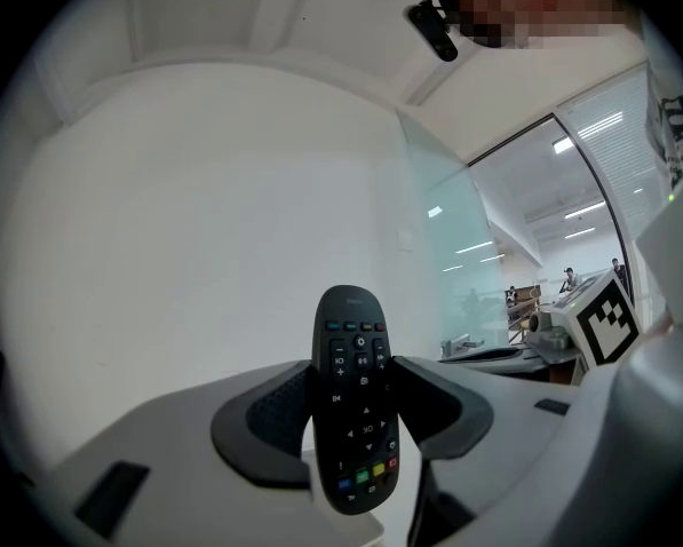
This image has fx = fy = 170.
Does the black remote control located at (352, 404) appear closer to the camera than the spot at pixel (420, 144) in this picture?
Yes

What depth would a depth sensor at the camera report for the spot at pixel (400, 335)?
587 mm

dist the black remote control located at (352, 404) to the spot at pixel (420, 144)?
1163 mm

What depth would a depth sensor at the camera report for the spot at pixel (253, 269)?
436 mm

